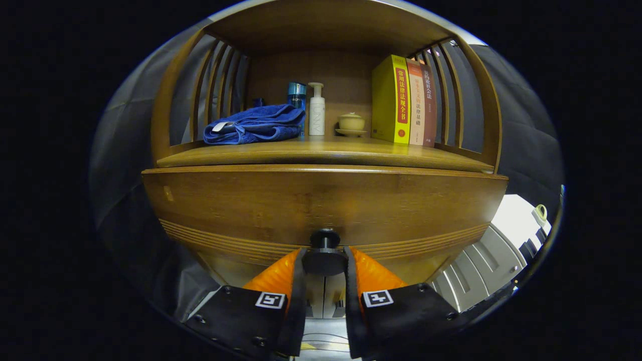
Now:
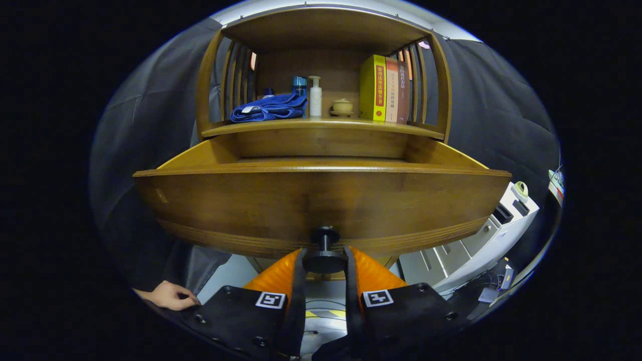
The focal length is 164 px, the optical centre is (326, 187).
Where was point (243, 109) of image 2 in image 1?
[214, 126]
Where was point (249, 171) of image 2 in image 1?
moved
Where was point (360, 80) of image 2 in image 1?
[373, 90]
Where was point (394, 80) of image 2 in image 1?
[420, 89]
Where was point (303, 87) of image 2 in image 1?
[301, 97]
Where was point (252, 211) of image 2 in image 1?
moved
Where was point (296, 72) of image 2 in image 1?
[294, 80]
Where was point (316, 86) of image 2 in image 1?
[317, 96]
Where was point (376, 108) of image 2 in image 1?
[398, 126]
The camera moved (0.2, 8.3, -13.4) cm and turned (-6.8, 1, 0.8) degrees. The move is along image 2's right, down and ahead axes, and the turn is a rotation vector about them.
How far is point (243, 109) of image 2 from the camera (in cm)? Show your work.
In image 1: (214, 126)
Lens distortion: too large to triangulate
Depth ≈ 36.1 cm
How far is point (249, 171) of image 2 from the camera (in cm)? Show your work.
In image 1: it moved, so can't triangulate
Depth ≈ 12.7 cm
